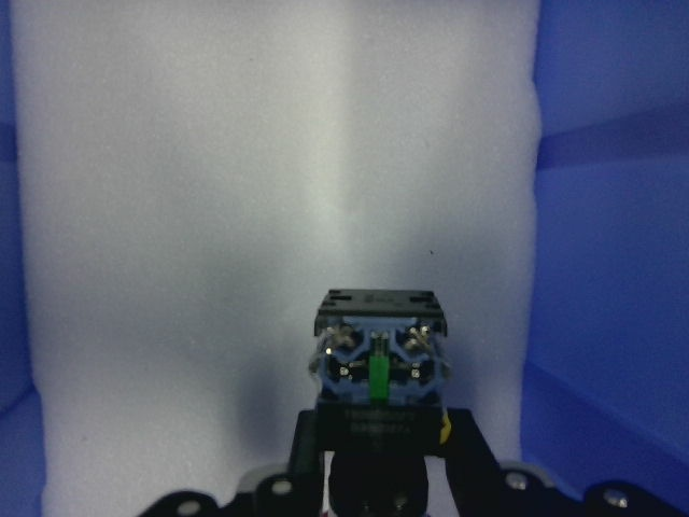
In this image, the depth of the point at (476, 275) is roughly 182 millimeters.
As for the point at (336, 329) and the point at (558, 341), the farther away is the point at (558, 341).
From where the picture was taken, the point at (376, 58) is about 168 millimeters away.
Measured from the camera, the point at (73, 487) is 167 millimeters away.
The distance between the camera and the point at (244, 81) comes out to 162 millimeters.
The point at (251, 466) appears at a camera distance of 177 millimeters.
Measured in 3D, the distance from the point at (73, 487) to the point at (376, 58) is 176 millimeters.
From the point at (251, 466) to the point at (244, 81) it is 132 millimeters.
